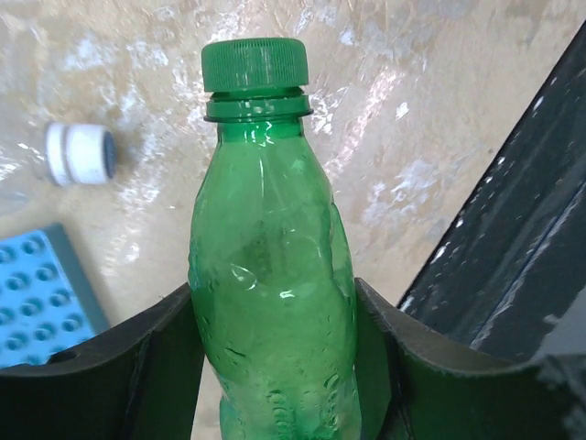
Tell me how far it is between the bottle at x=271, y=280 and the green cap at x=251, y=63.
0.056 metres

Grasp planning: width of the green cap?
0.012 metres

What's the overall length of the green cap?
0.028 metres

